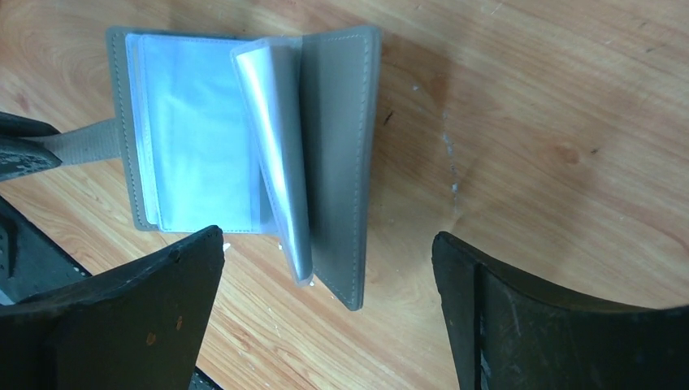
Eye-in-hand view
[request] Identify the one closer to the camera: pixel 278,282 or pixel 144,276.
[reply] Pixel 144,276.
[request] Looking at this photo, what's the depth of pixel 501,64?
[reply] 132 mm.
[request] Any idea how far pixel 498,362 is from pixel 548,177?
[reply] 81 mm.
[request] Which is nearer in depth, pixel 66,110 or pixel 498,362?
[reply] Pixel 498,362.
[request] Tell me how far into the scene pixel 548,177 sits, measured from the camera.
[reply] 135 mm.
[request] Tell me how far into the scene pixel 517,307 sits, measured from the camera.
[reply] 76 mm.
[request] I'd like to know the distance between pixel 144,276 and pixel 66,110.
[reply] 237 mm.
